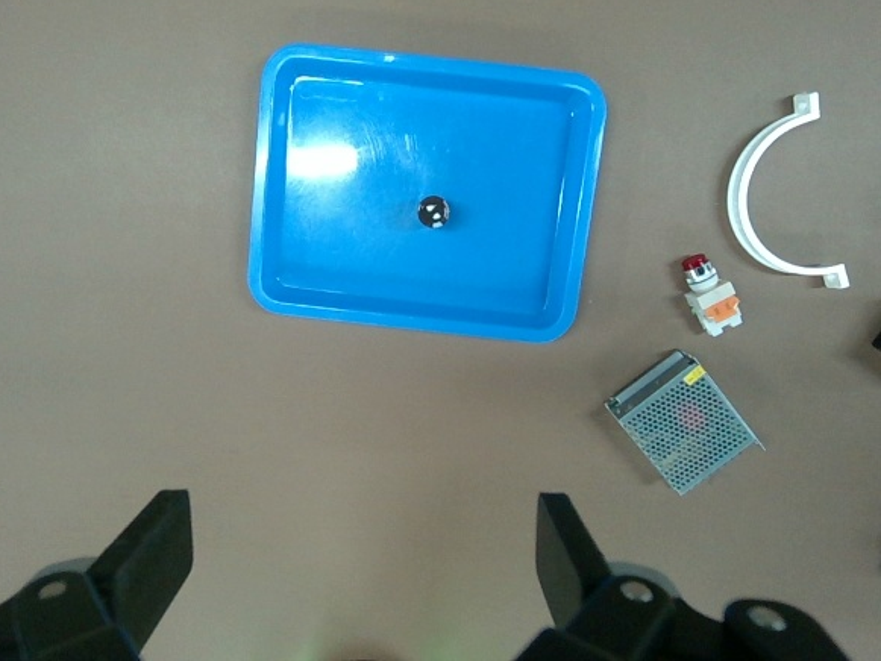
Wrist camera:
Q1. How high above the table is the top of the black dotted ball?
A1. 5.1 centimeters

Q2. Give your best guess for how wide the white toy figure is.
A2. 4.3 centimeters

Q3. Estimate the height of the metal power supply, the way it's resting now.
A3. 3.8 centimeters

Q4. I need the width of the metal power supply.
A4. 9.9 centimeters

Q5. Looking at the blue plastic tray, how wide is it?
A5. 32.9 centimeters

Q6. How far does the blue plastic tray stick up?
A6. 3.9 centimeters

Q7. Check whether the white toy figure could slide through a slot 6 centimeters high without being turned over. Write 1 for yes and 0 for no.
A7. 1

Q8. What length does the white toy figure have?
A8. 7.9 centimeters

